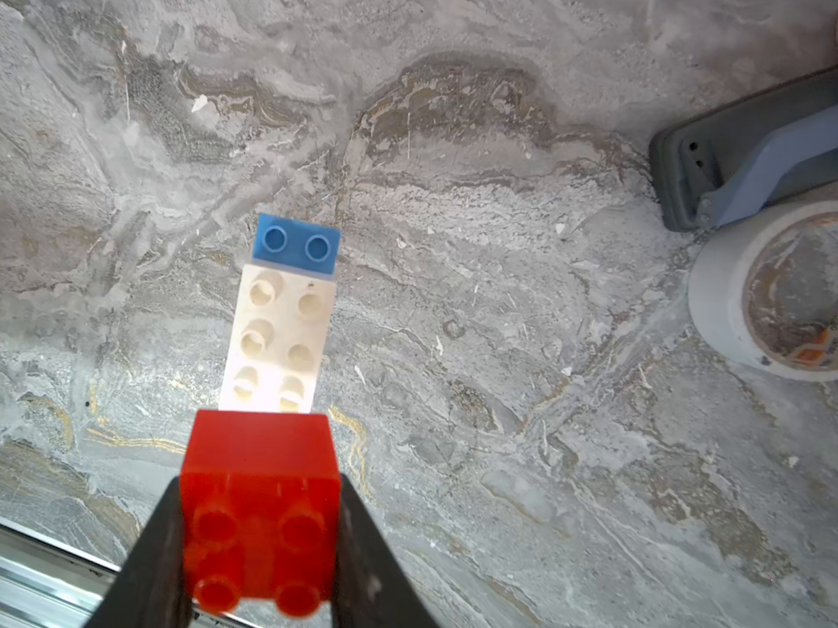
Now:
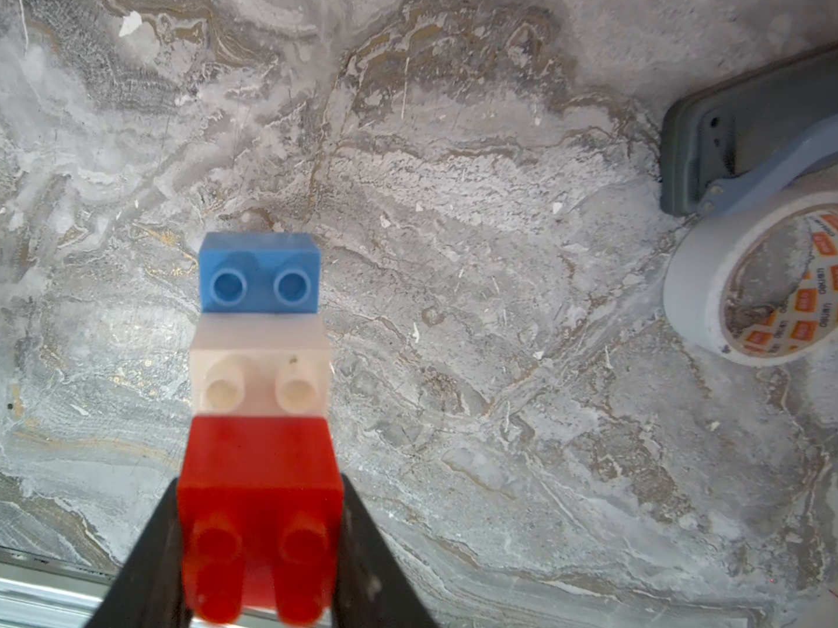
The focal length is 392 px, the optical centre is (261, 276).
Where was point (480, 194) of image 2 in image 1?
[485, 217]
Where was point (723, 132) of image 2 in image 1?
[703, 154]
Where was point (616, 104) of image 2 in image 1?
[599, 138]
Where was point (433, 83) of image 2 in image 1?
[431, 130]
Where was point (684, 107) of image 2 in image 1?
[663, 136]
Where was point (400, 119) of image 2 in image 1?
[407, 159]
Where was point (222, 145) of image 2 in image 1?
[264, 185]
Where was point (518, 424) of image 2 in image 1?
[557, 446]
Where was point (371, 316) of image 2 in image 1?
[396, 328]
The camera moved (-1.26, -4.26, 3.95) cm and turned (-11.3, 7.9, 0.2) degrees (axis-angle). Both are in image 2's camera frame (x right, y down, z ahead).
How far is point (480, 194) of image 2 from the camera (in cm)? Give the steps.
Match in image 1: (485, 217)
Lens distortion: small
Corrected for the turn = (485, 217) rotated by (11.3, -7.9, -0.2) degrees = (427, 141)
Parallax in x = 427 - 480 = -53 px
Pixels from centre = 427 - 261 = 166 px
Depth = (focal length · move right - pixels from centre · move ahead) / parallax = (392 · (-1.26) - 166 · 3.95) / (-53) = (-493.92 - 655.7) / (-53) = -1149.62 / (-53) = 21.7 cm
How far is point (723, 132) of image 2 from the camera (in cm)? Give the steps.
Match in image 1: (703, 154)
Lens distortion: small, but non-square pixels can throw off triangulation
Depth by eye ≈ 19.4 cm
